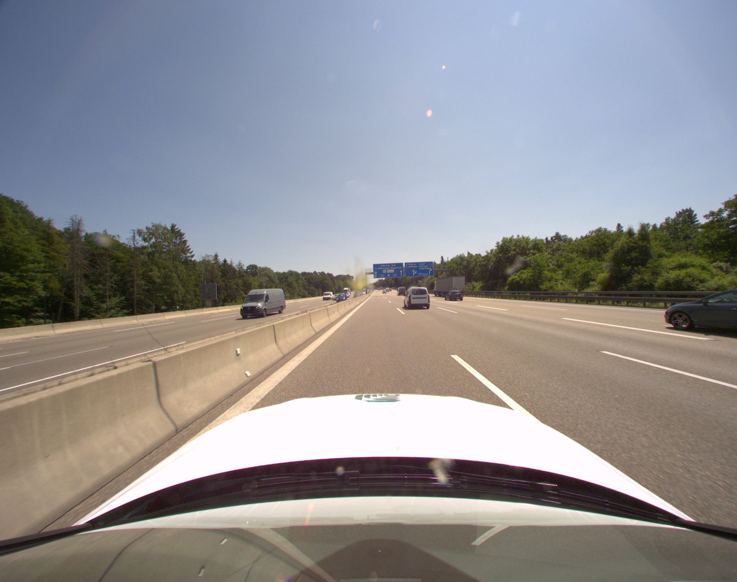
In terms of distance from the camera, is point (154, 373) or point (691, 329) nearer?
point (154, 373)

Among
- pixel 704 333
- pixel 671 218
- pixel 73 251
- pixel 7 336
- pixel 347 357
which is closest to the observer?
pixel 347 357

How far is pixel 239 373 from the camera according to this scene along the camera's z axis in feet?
15.0

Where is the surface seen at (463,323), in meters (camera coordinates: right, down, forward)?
(4.06, 1.50, 12.44)

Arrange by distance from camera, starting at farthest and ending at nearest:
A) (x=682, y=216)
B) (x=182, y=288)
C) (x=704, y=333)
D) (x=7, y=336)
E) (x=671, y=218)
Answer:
1. (x=682, y=216)
2. (x=671, y=218)
3. (x=182, y=288)
4. (x=7, y=336)
5. (x=704, y=333)

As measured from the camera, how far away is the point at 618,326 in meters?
10.3

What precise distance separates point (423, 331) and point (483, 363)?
176 inches

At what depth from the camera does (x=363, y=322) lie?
13.6 metres

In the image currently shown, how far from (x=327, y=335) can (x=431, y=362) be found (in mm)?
4693

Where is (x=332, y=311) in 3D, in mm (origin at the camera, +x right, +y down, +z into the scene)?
(-2216, 1196, 14846)

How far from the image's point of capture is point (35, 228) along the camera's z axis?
5091cm

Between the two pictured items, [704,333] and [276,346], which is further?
[704,333]

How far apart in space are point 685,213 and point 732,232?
33.5 meters

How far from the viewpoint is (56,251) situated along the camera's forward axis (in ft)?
146

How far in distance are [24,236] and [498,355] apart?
2381 inches

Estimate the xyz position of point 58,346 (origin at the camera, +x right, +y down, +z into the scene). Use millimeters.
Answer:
(-15509, 2777, 13552)

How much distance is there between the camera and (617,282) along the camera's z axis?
27235 mm

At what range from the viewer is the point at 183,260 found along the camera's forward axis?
232 ft

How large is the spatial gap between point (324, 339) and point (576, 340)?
7.35m

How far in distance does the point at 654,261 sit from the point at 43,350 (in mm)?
42269

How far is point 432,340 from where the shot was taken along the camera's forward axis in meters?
8.25

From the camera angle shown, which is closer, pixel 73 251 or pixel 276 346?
pixel 276 346

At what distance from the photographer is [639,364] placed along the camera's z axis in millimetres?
5323
